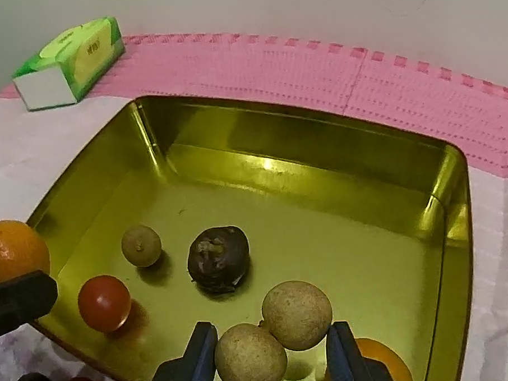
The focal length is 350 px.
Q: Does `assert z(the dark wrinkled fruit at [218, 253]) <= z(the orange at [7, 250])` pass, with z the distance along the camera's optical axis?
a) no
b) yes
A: a
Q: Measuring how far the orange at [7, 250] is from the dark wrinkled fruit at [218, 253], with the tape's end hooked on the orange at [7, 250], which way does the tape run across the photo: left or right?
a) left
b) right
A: b
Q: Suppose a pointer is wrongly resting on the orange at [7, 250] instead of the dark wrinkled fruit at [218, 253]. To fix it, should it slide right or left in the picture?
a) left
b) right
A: b
